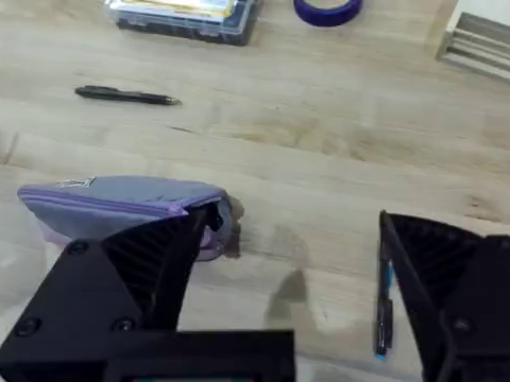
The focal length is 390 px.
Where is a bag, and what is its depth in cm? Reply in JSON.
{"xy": [114, 202], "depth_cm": 37.3}
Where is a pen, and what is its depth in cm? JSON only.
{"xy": [383, 308], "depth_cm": 39.8}
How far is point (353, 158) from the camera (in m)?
0.46
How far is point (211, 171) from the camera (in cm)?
47.2
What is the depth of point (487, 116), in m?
0.47
